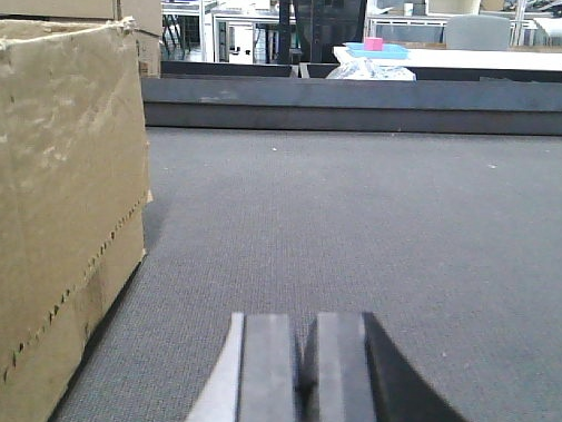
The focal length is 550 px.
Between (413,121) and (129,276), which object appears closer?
(129,276)

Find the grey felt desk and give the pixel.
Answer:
(413, 244)

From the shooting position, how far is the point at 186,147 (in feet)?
2.629

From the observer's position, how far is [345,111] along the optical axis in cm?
88.7

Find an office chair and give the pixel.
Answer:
[329,16]

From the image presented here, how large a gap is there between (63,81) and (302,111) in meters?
0.611

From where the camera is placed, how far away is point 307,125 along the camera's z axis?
896 millimetres

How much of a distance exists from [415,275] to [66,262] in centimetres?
27.9

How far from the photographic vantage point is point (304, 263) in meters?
0.483

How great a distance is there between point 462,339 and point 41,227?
0.278 meters

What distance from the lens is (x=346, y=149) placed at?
2.636 feet

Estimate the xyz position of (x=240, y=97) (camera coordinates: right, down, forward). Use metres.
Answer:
(-0.063, -0.180, 0.873)

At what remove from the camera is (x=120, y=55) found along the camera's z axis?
0.390 meters

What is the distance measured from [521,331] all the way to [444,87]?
56.2cm

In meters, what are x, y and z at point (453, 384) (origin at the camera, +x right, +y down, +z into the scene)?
(0.107, 0.108, 0.340)

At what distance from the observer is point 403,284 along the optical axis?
17.70 inches

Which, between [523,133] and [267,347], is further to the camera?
[523,133]

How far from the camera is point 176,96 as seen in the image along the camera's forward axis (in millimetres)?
872

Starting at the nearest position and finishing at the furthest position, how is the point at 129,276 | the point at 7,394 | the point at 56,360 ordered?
the point at 7,394 < the point at 56,360 < the point at 129,276
